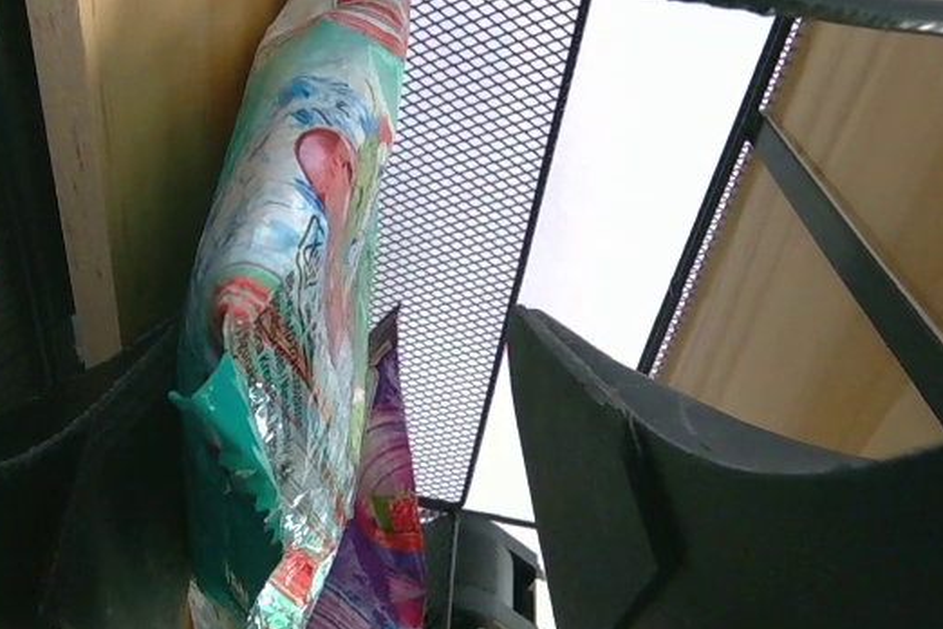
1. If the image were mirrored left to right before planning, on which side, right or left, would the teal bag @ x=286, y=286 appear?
Right
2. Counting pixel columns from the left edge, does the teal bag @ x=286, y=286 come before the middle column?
Yes
